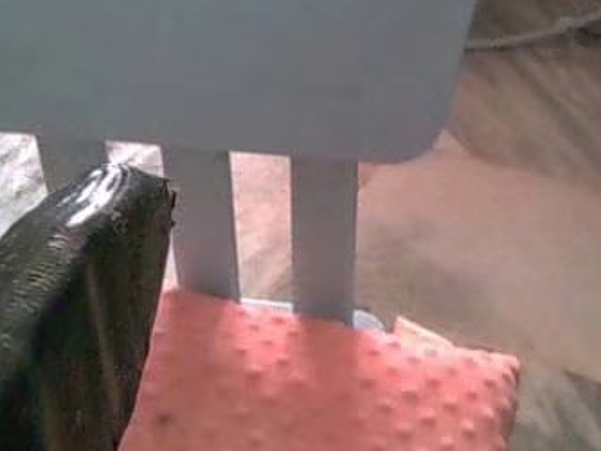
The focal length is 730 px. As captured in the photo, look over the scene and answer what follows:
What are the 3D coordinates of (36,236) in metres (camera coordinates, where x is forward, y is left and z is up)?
(0.079, 0.027, -0.001)

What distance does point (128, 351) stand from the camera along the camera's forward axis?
9.3 cm

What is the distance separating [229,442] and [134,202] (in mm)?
417

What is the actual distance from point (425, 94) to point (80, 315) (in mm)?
413

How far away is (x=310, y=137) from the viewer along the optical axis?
50.2 cm

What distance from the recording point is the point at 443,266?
3.380 ft

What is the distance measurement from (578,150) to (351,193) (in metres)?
0.76

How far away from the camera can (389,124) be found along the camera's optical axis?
0.48m

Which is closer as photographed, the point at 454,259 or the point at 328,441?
the point at 328,441

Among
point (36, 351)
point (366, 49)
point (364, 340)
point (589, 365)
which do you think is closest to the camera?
point (36, 351)

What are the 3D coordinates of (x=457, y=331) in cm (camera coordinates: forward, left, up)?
(96.8, -20.9, -13.8)

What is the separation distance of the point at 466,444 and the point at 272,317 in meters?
0.16

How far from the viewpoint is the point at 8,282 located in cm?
7.2

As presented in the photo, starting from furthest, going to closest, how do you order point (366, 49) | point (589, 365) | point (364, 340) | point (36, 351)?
1. point (589, 365)
2. point (364, 340)
3. point (366, 49)
4. point (36, 351)

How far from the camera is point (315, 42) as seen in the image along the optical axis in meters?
0.45

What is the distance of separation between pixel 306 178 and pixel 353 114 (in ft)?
0.22

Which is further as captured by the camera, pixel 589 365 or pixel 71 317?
pixel 589 365

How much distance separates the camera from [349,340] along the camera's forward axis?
21.36 inches

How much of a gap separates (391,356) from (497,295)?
1.653 feet

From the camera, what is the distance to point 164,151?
537 mm

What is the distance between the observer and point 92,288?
79mm

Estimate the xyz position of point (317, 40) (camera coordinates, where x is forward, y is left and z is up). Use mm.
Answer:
(454, -12, 117)

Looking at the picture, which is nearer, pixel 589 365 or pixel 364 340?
pixel 364 340
